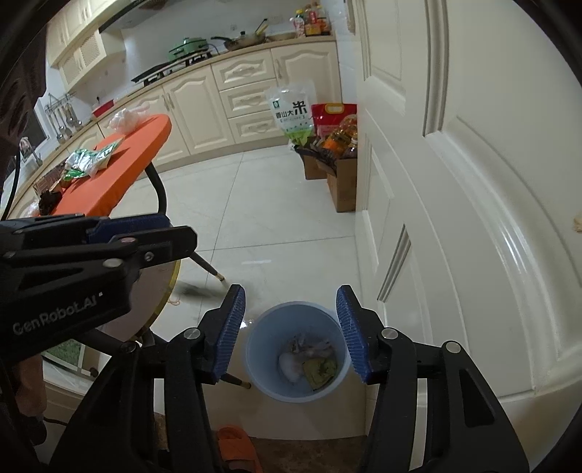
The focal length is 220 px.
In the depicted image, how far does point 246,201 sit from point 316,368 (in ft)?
3.027

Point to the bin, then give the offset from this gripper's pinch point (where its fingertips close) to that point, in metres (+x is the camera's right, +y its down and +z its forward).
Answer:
(254, 348), offset (-0.086, 0.244, 0.368)

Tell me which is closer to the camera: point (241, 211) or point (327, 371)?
point (327, 371)

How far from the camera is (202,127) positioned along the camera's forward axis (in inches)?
57.55

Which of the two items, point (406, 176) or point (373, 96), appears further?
point (373, 96)

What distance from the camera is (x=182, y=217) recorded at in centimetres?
125.1

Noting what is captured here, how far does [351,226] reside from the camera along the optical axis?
997mm

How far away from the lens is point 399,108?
24.5 cm

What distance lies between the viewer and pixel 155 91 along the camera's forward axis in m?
1.190

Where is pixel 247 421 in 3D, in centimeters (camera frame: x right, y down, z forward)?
(-13.4, 60.1, 52.9)

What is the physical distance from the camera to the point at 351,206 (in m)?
1.022

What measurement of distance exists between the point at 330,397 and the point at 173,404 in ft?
2.332

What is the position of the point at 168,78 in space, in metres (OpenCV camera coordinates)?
(-0.850, -1.090, 1.137)

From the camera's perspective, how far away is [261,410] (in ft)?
1.813

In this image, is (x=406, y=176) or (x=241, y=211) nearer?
(x=406, y=176)

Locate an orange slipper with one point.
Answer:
[236, 446]

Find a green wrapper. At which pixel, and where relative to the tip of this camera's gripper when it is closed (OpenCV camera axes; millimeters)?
(320, 371), offset (94, 383, 465)

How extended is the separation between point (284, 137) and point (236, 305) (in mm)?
1628

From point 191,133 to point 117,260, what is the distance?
5.781 feet

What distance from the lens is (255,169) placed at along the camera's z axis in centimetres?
143.5
